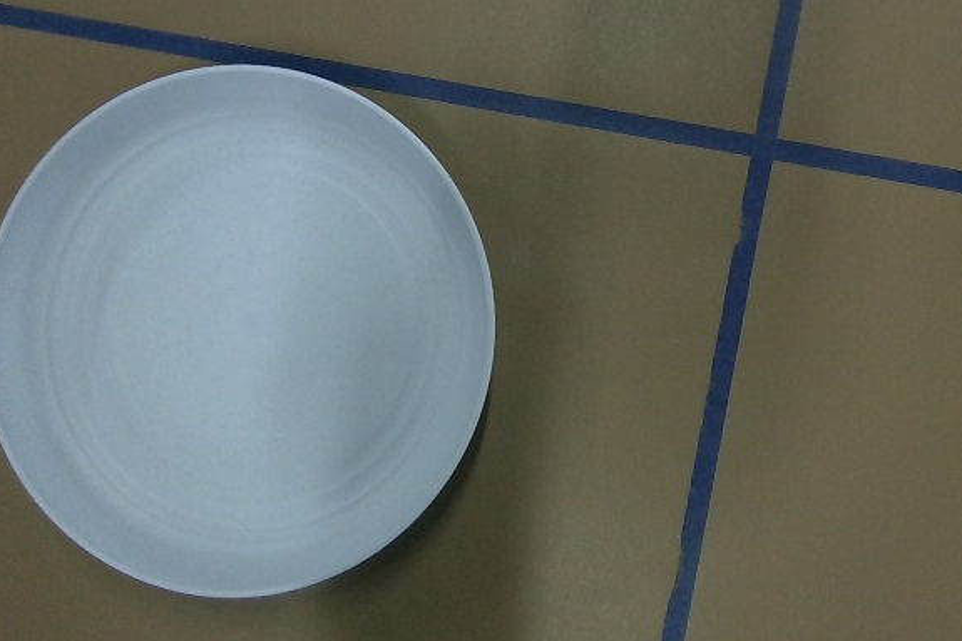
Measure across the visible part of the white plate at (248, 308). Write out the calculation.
True span ≈ 22.7 cm
Edge pixels: (245, 66), (245, 594)
Apparent span = 594 - 66 = 528 px
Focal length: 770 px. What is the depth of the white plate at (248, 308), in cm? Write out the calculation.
Distance from the camera = focal length · true span / apparent span = 770 · 22.7 / 528 = 33.1 cm
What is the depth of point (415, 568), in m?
0.351
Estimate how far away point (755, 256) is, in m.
0.350
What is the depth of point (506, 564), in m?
0.349
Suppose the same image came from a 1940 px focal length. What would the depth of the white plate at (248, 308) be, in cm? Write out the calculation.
Distance from the camera = focal length · true span / apparent span = 1940 · 22.7 / 528 = 83.4 cm
